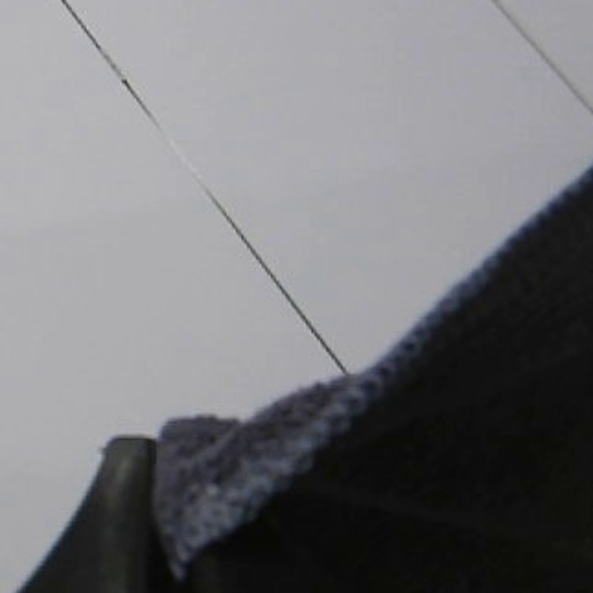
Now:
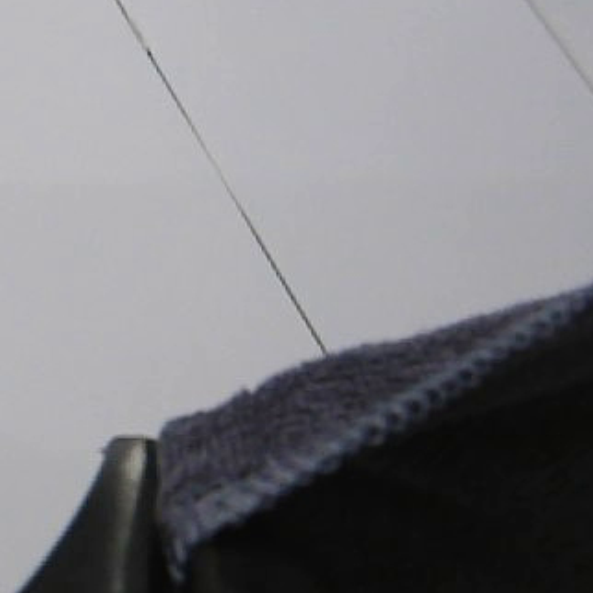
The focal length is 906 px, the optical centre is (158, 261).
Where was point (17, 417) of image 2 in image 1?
[53, 438]
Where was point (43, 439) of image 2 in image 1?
[78, 455]
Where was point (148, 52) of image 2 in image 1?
[124, 81]
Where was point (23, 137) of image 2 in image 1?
[23, 180]
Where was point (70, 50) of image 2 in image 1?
[56, 91]
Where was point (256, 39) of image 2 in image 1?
[227, 53]
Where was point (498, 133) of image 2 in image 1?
[464, 109]
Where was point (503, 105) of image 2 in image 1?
[467, 82]
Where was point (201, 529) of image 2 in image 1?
on the gripper
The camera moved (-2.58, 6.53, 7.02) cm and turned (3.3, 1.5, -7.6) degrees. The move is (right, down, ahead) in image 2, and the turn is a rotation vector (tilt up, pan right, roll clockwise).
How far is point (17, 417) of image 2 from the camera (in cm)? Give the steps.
Match in image 1: (53, 438)
Lens distortion: small
Without the rotation = (53, 438) rotated by (-3.3, -1.5, 7.6) degrees = (1, 476)
Disparity in y = 476 - 417 = 59 px
Pixels from centre = 476 - 261 = 215 px
Depth = (focal length · move down - pixels from centre · move ahead) / disparity = (906 · 6.53 - 215 · 7.02) / 59 = (5916.18 - 1509.3) / 59 = 4406.88 / 59 = 74.7 cm
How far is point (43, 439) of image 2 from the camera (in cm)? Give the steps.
Match in image 1: (78, 455)
Lens distortion: small
Without the rotation = (78, 455) rotated by (-3.3, -1.5, 7.6) degrees = (24, 497)
Disparity in y = 497 - 439 = 58 px
Pixels from centre = 497 - 261 = 236 px
Depth = (focal length · move down - pixels from centre · move ahead) / disparity = (906 · 6.53 - 236 · 7.02) / 58 = (5916.18 - 1656.72) / 58 = 4259.46 / 58 = 73.4 cm
